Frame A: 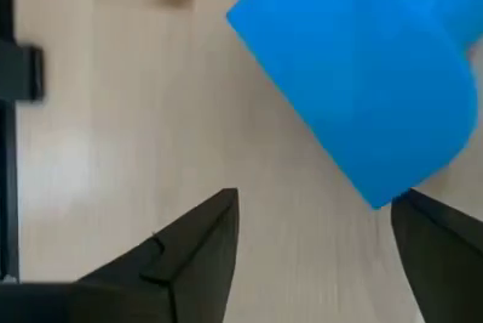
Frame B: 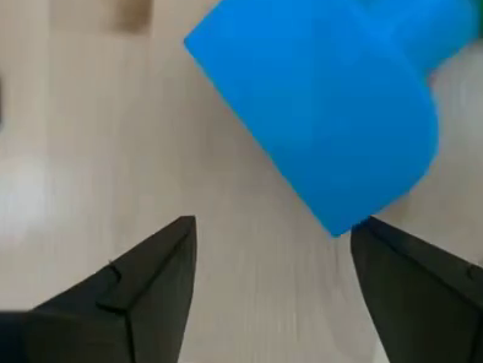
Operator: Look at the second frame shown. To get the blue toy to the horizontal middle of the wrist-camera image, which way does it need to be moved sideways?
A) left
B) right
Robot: A) left
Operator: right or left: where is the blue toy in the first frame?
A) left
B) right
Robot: B) right
